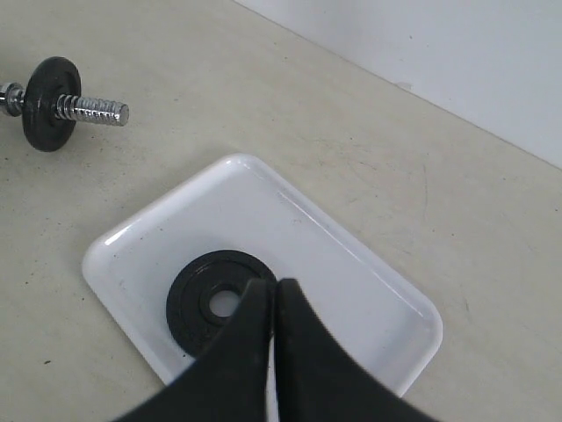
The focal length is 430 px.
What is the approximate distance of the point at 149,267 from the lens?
38.0 cm

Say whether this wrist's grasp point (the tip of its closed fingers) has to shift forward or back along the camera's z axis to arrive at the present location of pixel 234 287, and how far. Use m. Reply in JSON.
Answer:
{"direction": "forward", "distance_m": 0.243}

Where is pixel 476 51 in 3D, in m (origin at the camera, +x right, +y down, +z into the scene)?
(0.207, -0.150, 0.461)

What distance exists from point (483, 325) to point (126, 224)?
32.4 centimetres

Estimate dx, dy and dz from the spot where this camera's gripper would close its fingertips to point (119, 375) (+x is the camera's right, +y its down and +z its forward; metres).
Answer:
(-0.119, 0.104, 0.207)

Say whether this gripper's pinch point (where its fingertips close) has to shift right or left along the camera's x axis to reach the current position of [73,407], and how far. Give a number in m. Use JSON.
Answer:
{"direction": "left", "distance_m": 0.147}

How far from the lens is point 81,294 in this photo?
1.194 feet

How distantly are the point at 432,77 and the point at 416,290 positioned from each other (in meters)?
0.268

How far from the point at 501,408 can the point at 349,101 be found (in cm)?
35.4

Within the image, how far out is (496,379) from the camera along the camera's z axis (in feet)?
1.118

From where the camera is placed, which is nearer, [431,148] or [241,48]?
[431,148]

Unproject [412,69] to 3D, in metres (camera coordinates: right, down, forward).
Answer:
(0.160, -0.151, 0.527)

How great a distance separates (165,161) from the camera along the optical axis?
1.506 feet

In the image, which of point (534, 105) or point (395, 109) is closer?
point (534, 105)

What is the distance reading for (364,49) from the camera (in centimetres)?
55.4

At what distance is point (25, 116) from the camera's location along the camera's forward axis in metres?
0.386

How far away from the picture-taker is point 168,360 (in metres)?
0.333

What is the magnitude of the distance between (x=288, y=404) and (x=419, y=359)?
0.313 meters

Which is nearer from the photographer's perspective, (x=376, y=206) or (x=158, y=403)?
(x=158, y=403)

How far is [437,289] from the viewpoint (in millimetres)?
385

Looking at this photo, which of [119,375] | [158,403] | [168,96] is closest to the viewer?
[158,403]

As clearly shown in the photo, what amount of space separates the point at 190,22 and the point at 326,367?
2.049 feet

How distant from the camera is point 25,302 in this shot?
356 millimetres

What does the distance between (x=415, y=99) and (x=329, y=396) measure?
0.528 m

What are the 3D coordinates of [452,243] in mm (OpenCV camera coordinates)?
(165, 48, 416)

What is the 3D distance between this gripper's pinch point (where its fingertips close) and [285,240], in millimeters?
285

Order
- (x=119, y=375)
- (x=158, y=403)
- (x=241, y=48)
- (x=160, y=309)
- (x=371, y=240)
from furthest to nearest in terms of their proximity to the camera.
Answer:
(x=241, y=48), (x=371, y=240), (x=160, y=309), (x=119, y=375), (x=158, y=403)
